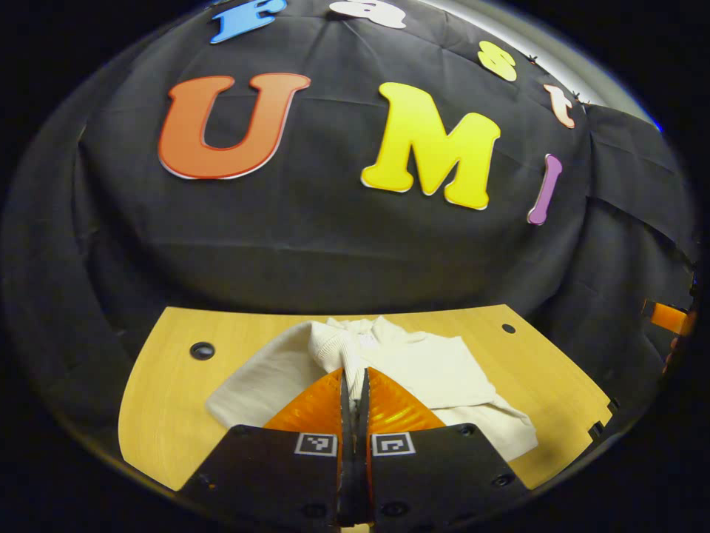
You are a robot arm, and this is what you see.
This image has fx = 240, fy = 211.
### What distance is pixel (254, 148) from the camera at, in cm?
38.0

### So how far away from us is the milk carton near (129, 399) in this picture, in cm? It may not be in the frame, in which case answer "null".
null

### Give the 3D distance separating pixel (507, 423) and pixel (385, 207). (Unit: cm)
54.1

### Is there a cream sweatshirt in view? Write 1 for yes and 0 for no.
1

